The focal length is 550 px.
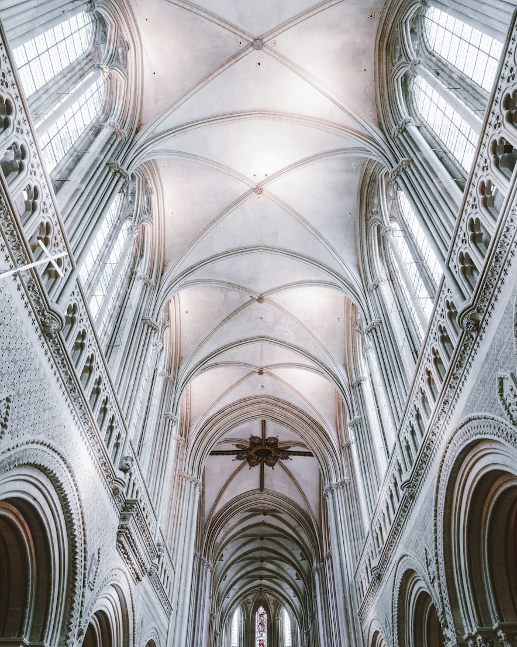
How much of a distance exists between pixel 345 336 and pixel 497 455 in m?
14.0

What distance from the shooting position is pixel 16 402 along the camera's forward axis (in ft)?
25.8

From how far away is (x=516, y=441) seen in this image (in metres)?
7.76

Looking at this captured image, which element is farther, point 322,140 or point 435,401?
point 322,140

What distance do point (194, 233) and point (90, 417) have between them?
10.2 m

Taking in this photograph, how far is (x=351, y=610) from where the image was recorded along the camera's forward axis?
19978 mm

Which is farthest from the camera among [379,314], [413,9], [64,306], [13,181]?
[379,314]

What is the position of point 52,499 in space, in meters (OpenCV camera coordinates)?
(-3.44, 2.93, 9.31)

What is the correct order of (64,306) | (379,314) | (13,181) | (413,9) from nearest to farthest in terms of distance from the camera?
(13,181) → (64,306) → (413,9) → (379,314)

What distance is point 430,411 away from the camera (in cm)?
1165

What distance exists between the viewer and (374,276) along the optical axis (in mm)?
18032

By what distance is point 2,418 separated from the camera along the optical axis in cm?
735

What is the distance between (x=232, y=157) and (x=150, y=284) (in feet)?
16.4

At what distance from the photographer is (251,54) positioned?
52.0 feet

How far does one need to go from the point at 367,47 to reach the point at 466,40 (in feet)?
15.2

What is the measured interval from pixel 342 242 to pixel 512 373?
12230 mm

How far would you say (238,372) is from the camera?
25.8 meters

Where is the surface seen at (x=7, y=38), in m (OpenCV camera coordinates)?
(-3.95, -4.49, 8.57)

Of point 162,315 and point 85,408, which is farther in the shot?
point 162,315

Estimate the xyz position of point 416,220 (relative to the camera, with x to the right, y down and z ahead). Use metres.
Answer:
(4.21, -2.75, 14.61)

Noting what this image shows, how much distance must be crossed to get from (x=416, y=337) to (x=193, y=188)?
955 centimetres

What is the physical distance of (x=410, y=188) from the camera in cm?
1321

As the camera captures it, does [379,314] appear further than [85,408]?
Yes
